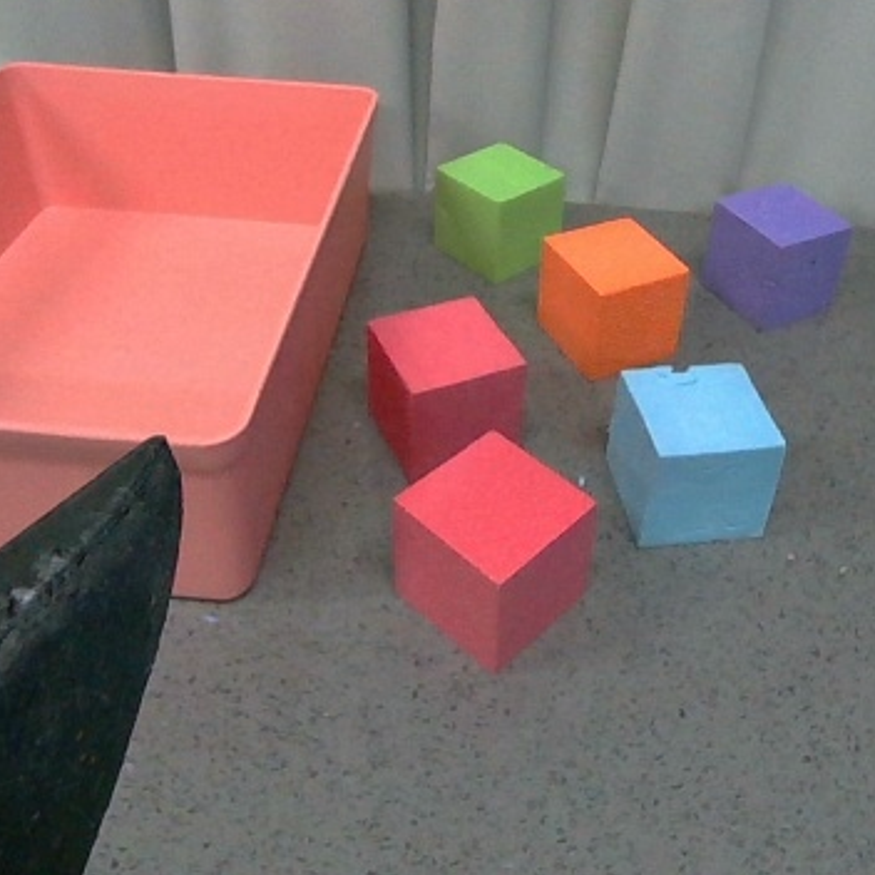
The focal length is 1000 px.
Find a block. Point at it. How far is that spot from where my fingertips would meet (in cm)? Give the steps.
Where the fingertips would meet: at (596, 475), depth ~ 10.2 cm
Block: at (493, 535), depth ~ 38.6 cm
Forward = object depth - fingertip depth = 38.6 - 10.2 = 28.4 cm
Right of the fingertips ~ -1.1 cm
Down from the fingertips ~ 7.5 cm
Distance = sqrt(forward**2 + right**2 + down**2) = sqrt(28.4**2 + (-1.1)**2 + 7.5**2) = 29.4 cm
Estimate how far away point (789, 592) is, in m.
0.441
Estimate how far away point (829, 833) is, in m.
0.349
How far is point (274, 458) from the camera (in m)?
0.429
